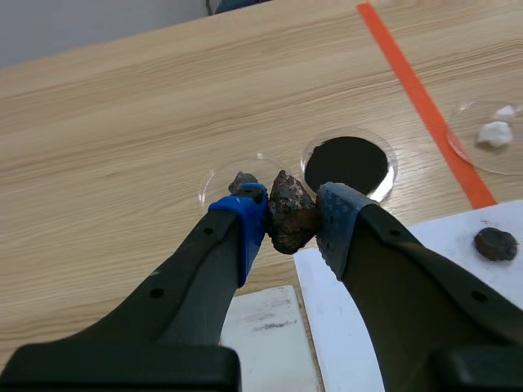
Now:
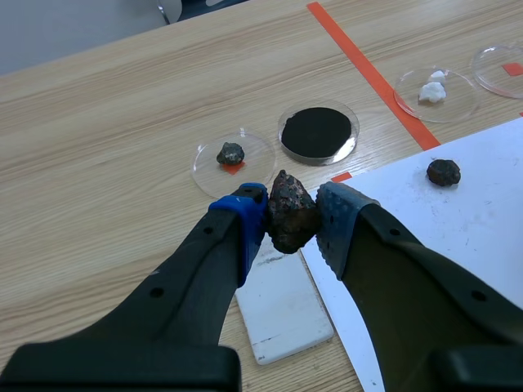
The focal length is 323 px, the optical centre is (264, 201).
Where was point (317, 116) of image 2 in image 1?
[350, 148]
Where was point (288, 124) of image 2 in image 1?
[315, 154]
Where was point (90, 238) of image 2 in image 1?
[84, 262]
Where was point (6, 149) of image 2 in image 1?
[21, 145]
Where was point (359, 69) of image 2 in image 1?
[408, 93]
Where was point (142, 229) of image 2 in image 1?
[138, 260]
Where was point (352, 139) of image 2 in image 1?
[387, 182]
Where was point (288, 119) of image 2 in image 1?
[315, 148]
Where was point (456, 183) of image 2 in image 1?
[510, 259]
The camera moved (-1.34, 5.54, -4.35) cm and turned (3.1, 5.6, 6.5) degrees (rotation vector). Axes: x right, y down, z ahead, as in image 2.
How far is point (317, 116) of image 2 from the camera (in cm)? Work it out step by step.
Same point in image 1: (350, 148)
Lens distortion: small
With the camera's turn undone = (350, 148) rotated by (-3.1, -5.6, -6.5) degrees = (311, 159)
Disparity in y = 159 - 116 = 43 px
Pixels from centre = 159 - 201 = -42 px
Depth = (focal length · move down - pixels from centre · move ahead) / disparity = (323 · 5.54 - (-42) · (-4.35)) / 43 = (1789.42 - 182.7) / 43 = 1606.72 / 43 = 37.4 cm
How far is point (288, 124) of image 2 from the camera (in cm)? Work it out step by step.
Same point in image 1: (315, 154)
Lens distortion: small
With the camera's turn undone = (315, 154) rotated by (-3.1, -5.6, -6.5) degrees = (278, 168)
Disparity in y = 168 - 124 = 44 px
Pixels from centre = 168 - 201 = -33 px
Depth = (focal length · move down - pixels from centre · move ahead) / disparity = (323 · 5.54 - (-33) · (-4.35)) / 44 = (1789.42 - 143.55) / 44 = 1645.87 / 44 = 37.4 cm
